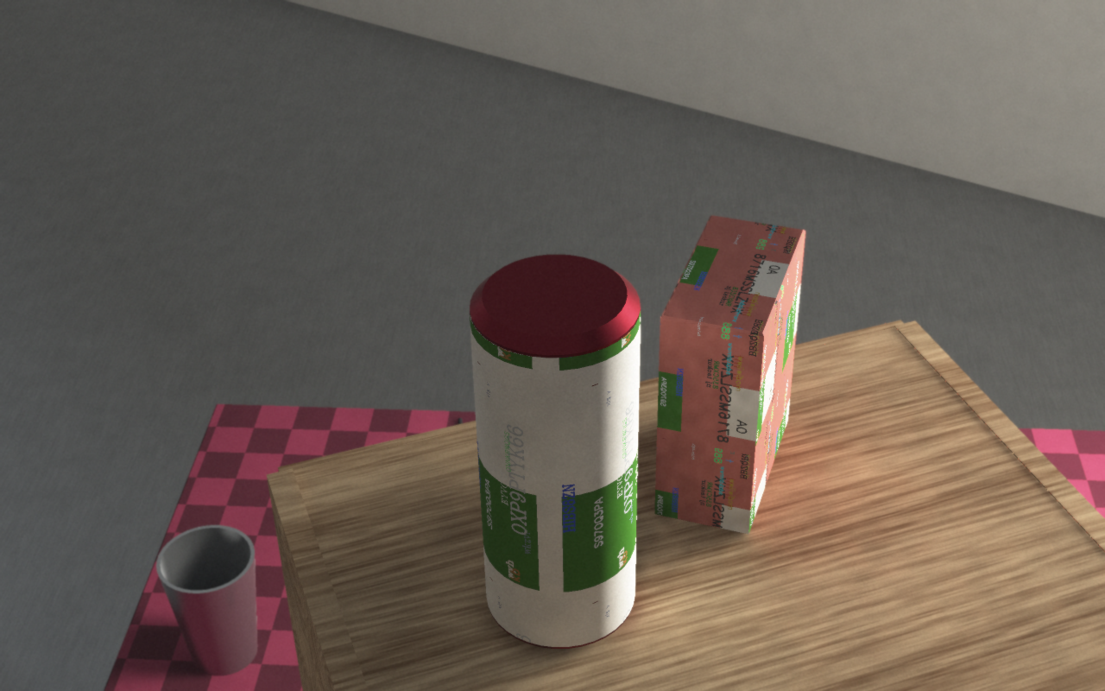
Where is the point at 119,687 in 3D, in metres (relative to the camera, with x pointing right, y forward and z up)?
(-0.347, 1.238, -0.273)

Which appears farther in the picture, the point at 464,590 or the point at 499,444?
the point at 464,590

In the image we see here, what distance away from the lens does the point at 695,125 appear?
12.638 feet

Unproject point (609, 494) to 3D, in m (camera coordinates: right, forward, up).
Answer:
(0.018, 0.498, -0.048)

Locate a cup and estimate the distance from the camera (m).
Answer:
(214, 611), 1.191 m

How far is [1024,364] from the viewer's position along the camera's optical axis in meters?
3.04

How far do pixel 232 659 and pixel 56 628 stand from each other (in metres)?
1.41

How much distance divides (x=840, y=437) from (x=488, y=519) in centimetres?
17.9

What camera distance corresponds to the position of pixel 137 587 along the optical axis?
258.3 centimetres

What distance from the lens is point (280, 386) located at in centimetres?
302.2

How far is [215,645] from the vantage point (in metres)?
1.22

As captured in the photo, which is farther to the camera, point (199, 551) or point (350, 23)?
point (350, 23)

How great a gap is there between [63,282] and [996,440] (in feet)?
9.78

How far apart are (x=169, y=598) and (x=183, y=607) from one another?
0.048ft

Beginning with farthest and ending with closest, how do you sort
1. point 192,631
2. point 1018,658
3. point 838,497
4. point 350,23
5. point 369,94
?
point 350,23, point 369,94, point 192,631, point 838,497, point 1018,658

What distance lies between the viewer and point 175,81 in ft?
13.45

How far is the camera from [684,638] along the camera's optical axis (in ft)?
1.77

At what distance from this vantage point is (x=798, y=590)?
55.9 centimetres
